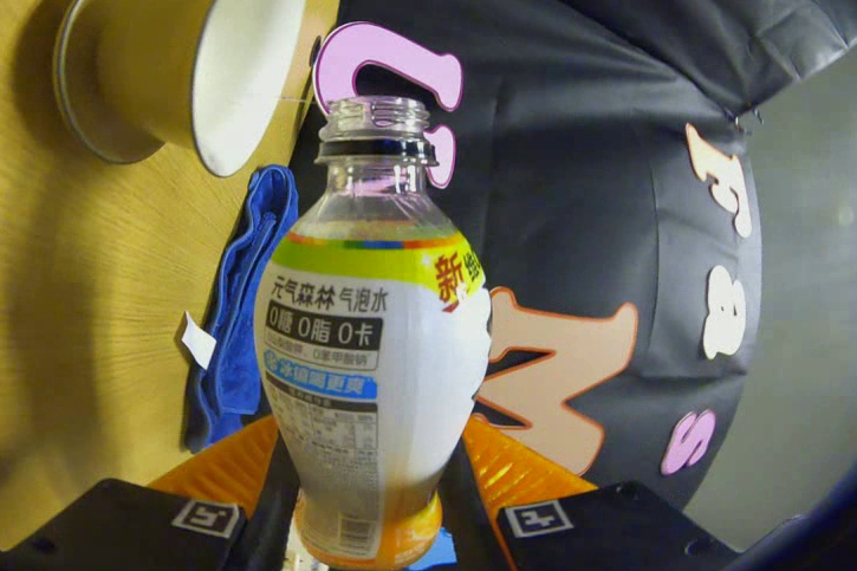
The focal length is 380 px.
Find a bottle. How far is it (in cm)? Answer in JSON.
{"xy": [372, 307], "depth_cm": 6.6}
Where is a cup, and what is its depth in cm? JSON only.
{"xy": [205, 18], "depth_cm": 6.1}
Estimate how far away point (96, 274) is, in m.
0.14
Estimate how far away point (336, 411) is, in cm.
6.9
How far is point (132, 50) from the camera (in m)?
0.07
